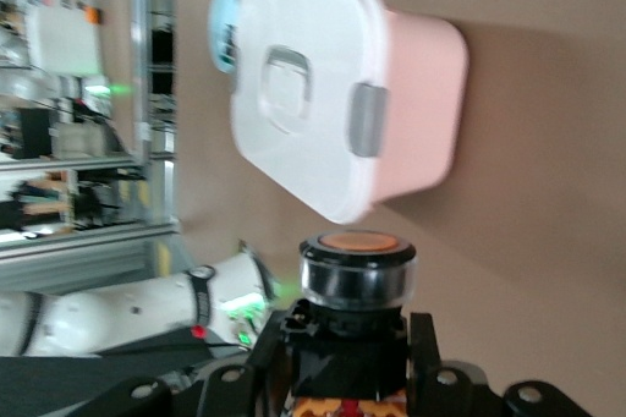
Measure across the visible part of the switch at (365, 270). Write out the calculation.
Physical span: about 3.2 cm
Opposite edges: (300, 270), (415, 270)
Span in pixels = 415 - 300 = 115 px
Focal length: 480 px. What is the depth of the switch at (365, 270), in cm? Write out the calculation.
Distance from the camera = focal length * physical span / span in pixels = 480 * 3.2 / 115 = 13.4 cm
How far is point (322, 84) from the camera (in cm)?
47.3
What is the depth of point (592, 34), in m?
0.408
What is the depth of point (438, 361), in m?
0.126
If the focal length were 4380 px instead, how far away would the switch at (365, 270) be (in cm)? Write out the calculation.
Distance from the camera = focal length * physical span / span in pixels = 4380 * 3.2 / 115 = 121.9 cm
